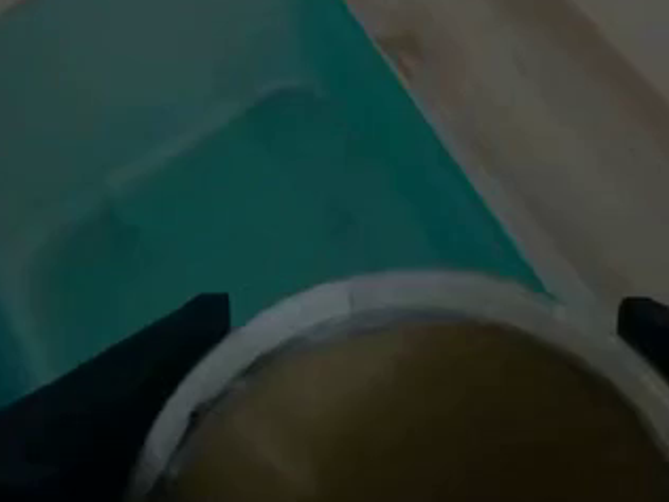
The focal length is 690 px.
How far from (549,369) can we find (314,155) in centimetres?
14.0

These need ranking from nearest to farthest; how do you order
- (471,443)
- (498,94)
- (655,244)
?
1. (471,443)
2. (655,244)
3. (498,94)

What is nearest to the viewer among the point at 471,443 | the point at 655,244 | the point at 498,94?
the point at 471,443

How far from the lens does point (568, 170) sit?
181 mm

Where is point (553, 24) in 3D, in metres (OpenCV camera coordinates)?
(0.063, -0.065, 0.191)

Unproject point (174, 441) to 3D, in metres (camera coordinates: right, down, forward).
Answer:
(-0.016, 0.019, 0.073)

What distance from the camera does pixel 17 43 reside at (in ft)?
0.782

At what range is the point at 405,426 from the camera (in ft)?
0.229

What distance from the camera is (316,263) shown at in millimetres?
195

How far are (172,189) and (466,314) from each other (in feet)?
0.499

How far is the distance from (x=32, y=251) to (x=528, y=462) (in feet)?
0.613

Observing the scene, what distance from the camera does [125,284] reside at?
20.6cm

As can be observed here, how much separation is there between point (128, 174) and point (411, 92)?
90 millimetres

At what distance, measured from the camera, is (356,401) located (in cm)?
7.0

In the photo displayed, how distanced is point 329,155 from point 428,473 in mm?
142

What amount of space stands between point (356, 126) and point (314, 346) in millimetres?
137

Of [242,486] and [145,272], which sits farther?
[145,272]

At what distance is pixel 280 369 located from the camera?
0.238 ft

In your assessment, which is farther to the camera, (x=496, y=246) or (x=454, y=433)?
(x=496, y=246)

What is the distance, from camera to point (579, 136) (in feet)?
0.599

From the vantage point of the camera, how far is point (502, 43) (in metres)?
0.194

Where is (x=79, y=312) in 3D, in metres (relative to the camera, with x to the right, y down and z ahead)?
(-0.075, 0.018, 0.208)
